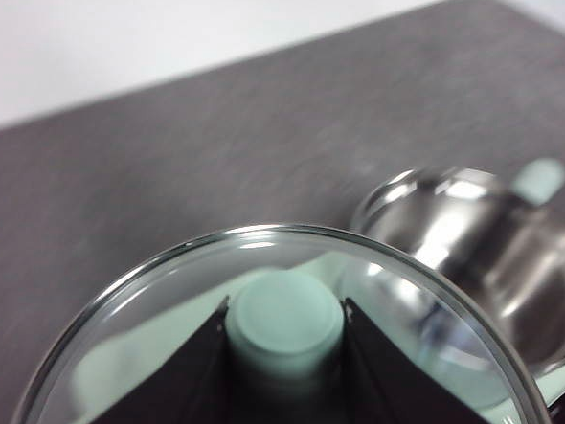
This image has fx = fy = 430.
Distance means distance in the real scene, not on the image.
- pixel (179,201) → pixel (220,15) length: 282 mm
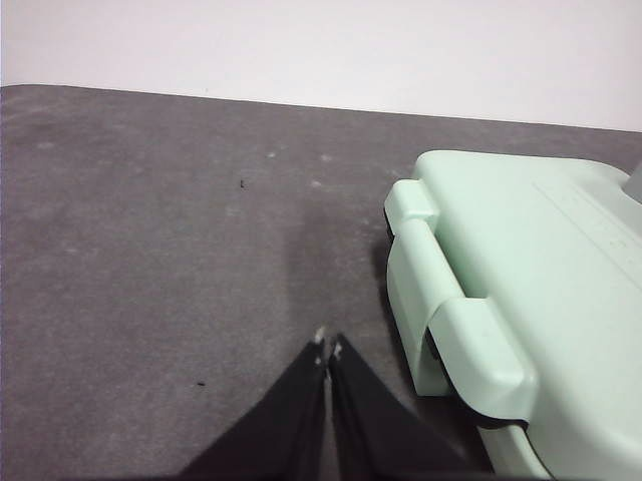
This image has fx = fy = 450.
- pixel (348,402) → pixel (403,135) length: 566 mm
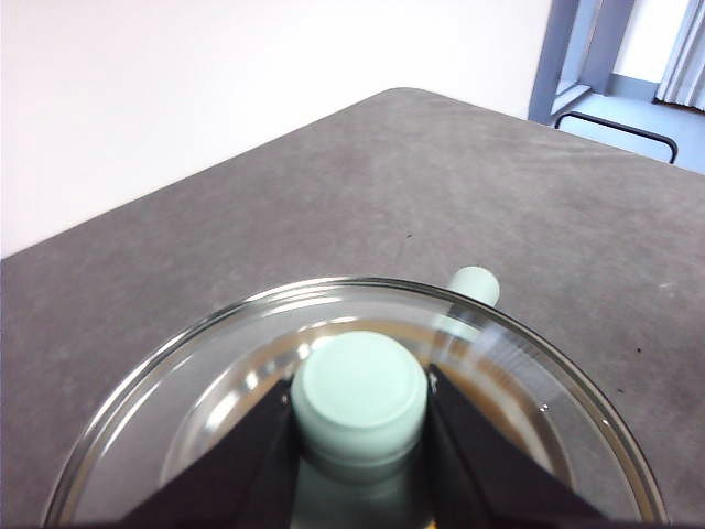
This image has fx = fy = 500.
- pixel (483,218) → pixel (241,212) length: 277 mm
